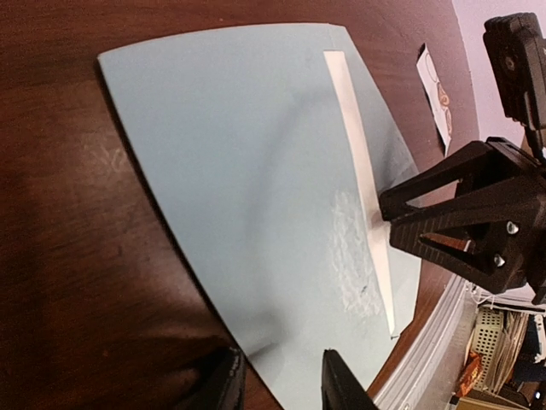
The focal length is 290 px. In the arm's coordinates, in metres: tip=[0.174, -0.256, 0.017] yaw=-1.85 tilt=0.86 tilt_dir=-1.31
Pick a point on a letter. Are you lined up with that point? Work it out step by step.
Letter: pixel (354, 137)
Spot straight below the gripper: (261, 351)
Error right in the image: about 0.060 m
Error up in the image: about 0.091 m
Image right, in the arm's axes = (cos(yaw), sin(yaw)) = (cos(-1.85), sin(-1.85)) = (-0.276, -0.961)
Image up, in the arm's axes = (-sin(yaw), cos(yaw)) = (0.961, -0.276)
Move = error right * image right + error up * image up = 0.060 * (-0.276, -0.961) + 0.091 * (0.961, -0.276) = (0.071, -0.083) m
Target = tip + move = (0.174, -0.256) + (0.071, -0.083) = (0.245, -0.339) m
Length of the move = sqrt(0.071^2 + (-0.083)^2) = 0.109 m
Lined up (within 0.02 m)? 0.109 >= 0.02, so no
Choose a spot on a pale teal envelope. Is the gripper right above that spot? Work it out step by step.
Pale teal envelope: pixel (247, 162)
Spot straight below the gripper: (261, 351)
Error right in the image: about -0.007 m
Error up in the image: about 0.070 m
Image right, in the arm's axes = (cos(yaw), sin(yaw)) = (cos(-1.85), sin(-1.85)) = (-0.276, -0.961)
Image up, in the arm's axes = (-sin(yaw), cos(yaw)) = (0.961, -0.276)
Move = error right * image right + error up * image up = -0.007 * (-0.276, -0.961) + 0.070 * (0.961, -0.276) = (0.069, -0.013) m
Target = tip + move = (0.174, -0.256) + (0.069, -0.013) = (0.243, -0.269) m
Length of the move = sqrt(0.069^2 + (-0.013)^2) = 0.070 m
Lined up (within 0.02 m)? 0.070 >= 0.02, so no
